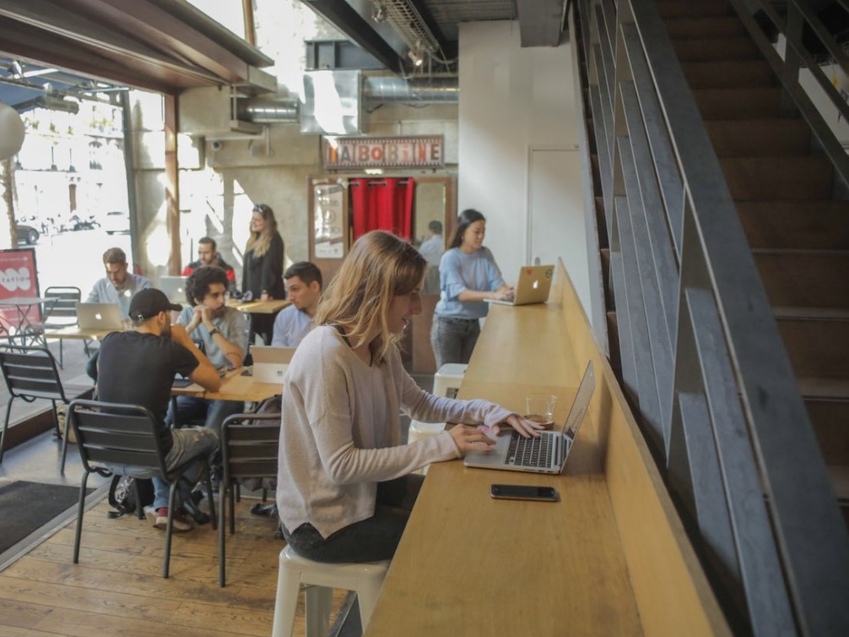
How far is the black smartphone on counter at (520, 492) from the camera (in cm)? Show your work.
Opposite edges: (490, 491), (559, 495)
Actual span ≈ 17.6 cm
Span in pixels = √((559 − 490)² + (495 − 491)²) = 69 px
Focal length ≈ 780 px
Depth = focal length × actual span ÷ span in pixels = 780 × 17.6 ÷ 69 = 199.0 cm
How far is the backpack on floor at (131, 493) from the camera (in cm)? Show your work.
Opposite edges: (107, 496), (154, 496)
Actual span ≈ 26.7 cm
Span in pixels = 154 − 107 = 47 px
Depth = focal length × actual span ÷ span in pixels = 780 × 26.7 ÷ 47 = 443.1 cm
